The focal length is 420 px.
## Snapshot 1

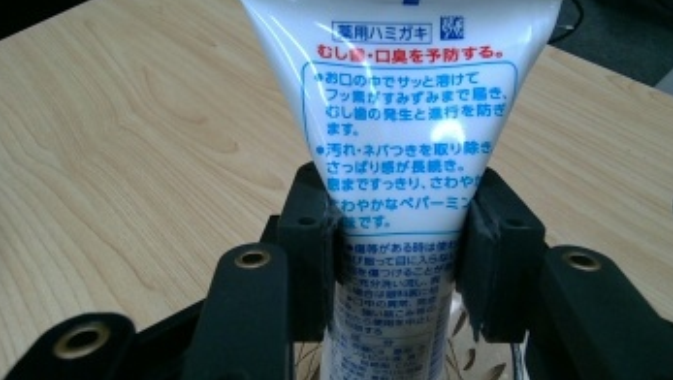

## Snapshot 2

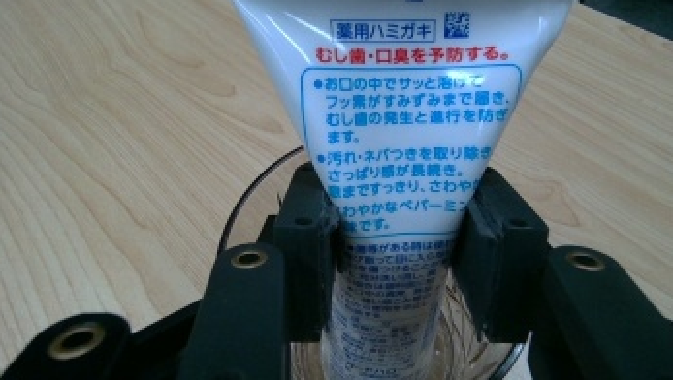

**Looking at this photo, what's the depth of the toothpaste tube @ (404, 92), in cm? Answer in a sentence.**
The distance between the lens and the toothpaste tube @ (404, 92) is 7.7 centimeters.

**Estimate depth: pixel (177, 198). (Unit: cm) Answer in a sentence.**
The camera depth at pixel (177, 198) is 23.9 centimeters.

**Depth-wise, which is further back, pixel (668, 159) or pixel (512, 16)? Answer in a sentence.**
Of pixel (668, 159) and pixel (512, 16), the more distant from the viewpoint is pixel (668, 159).

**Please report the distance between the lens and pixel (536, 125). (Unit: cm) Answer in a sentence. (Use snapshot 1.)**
Pixel (536, 125) is at a depth of 27.9 centimeters.

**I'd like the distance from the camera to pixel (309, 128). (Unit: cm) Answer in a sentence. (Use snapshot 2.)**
The camera is separated from pixel (309, 128) by 8.0 centimeters.

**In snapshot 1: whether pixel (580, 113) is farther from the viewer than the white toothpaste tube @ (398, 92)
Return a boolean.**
true

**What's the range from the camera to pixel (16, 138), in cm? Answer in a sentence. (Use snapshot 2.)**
Measured from the camera, pixel (16, 138) is 27.8 centimeters away.

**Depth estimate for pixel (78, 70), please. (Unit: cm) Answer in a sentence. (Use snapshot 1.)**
From where the picture was taken, pixel (78, 70) is about 36.8 centimeters away.

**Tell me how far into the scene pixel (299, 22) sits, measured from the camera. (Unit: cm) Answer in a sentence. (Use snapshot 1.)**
The estimated depth of pixel (299, 22) from the camera is 7.9 centimeters.

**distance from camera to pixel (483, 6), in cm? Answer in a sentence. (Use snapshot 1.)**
Pixel (483, 6) appears at a camera distance of 7.5 centimeters.

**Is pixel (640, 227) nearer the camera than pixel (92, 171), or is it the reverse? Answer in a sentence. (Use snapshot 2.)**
Checking pixel (640, 227) against pixel (92, 171), the one with less depth is pixel (640, 227).

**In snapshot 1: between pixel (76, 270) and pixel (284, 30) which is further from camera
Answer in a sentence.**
Comparing how far pixel (76, 270) and pixel (284, 30) are from the camera, the farther is pixel (76, 270).

